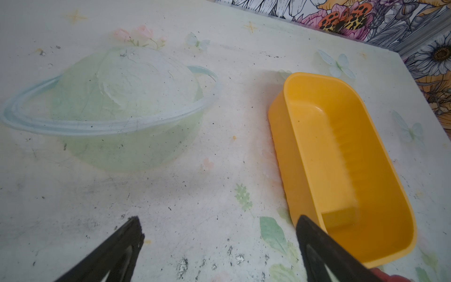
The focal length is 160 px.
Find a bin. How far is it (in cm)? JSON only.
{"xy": [342, 151], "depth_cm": 30.4}
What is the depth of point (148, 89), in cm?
24.1
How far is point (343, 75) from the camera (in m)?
0.415
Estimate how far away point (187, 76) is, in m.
0.271
